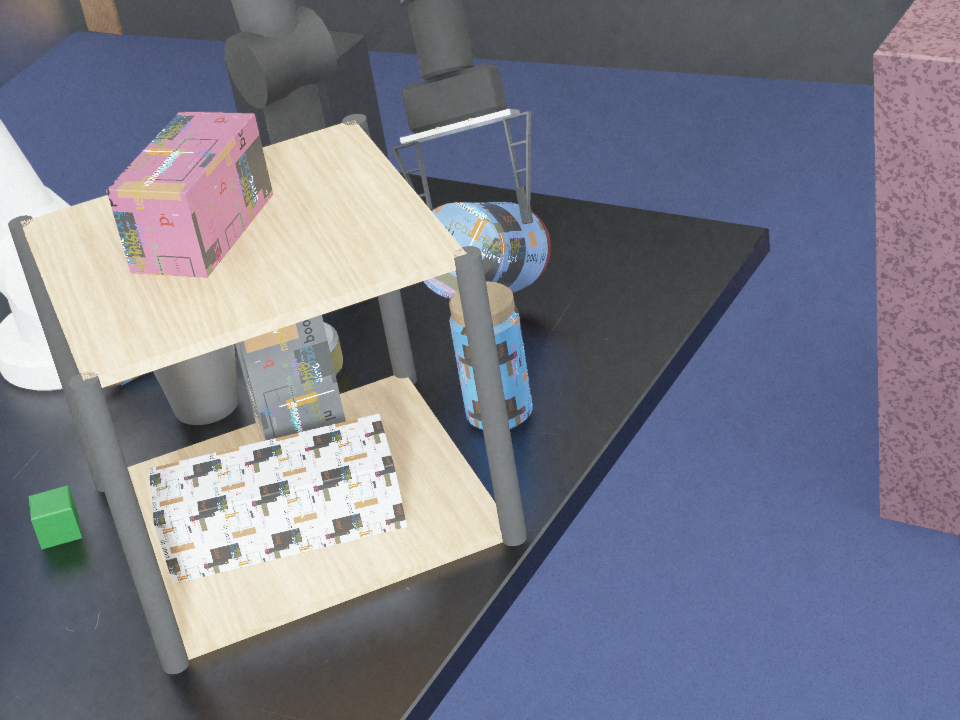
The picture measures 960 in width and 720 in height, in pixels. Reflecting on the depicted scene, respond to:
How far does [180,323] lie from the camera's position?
50.60 inches

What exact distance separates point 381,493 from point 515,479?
11.4 cm

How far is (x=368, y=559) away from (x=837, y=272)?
7.090ft

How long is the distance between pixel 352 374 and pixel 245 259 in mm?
363

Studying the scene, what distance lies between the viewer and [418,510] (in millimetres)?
1496

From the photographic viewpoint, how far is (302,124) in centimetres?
187.9

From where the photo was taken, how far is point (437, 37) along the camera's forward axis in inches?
65.41

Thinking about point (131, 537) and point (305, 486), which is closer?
point (131, 537)

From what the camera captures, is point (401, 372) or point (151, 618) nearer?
point (151, 618)

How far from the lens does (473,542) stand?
1452mm

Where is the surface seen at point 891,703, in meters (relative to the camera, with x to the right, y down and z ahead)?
(0.583, 0.487, 2.513)

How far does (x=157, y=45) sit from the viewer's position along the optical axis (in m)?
4.814

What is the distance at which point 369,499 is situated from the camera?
4.774ft

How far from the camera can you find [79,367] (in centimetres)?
125.5

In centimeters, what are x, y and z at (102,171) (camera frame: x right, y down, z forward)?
(-90.2, -45.0, 423.6)

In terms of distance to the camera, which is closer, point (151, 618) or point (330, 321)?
point (151, 618)

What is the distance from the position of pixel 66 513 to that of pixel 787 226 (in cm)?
233.2
